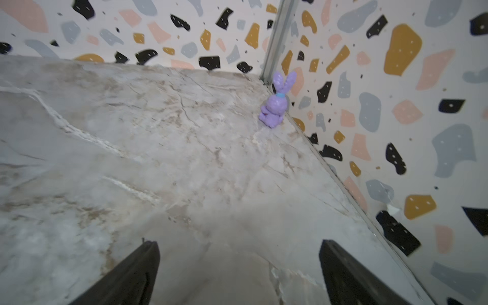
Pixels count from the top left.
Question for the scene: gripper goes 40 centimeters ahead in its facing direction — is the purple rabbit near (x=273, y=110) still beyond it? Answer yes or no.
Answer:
no
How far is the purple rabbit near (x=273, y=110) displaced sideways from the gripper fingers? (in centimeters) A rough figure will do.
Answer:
5 centimeters right or so.
